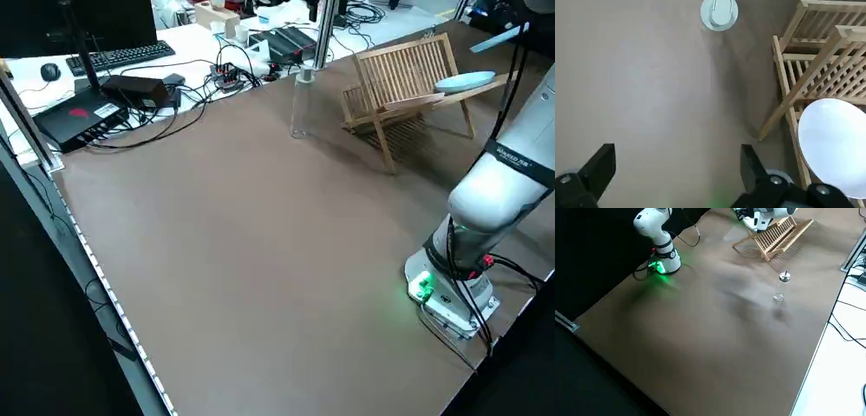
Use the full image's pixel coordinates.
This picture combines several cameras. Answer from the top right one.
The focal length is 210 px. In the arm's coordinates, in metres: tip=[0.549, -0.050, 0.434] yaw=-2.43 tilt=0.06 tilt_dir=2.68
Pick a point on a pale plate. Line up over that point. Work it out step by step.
Pale plate: at (833, 146)
Going straight down, the gripper lands at: (686, 68)
Gap right in the image: about 0.297 m
Gap up in the image: about -0.138 m
Image right, in the arm's axes = (cos(yaw), sin(yaw)) = (cos(-2.43), sin(-2.43)) = (-0.757, -0.653)
Image up, in the arm's axes = (-sin(yaw), cos(yaw)) = (0.653, -0.757)
Move = gap right * image right + gap up * image up = 0.297 * (-0.757, -0.653) + (-0.138) * (0.653, -0.757) = (-0.315, -0.089) m
Goal = tip + move = (0.549, -0.050) + (-0.315, -0.089) = (0.234, -0.139) m
Length of the move = sqrt((-0.315)^2 + (-0.089)^2) = 0.327 m
Lined up before moving (within 0.02 m)? 0.327 >= 0.02, so no
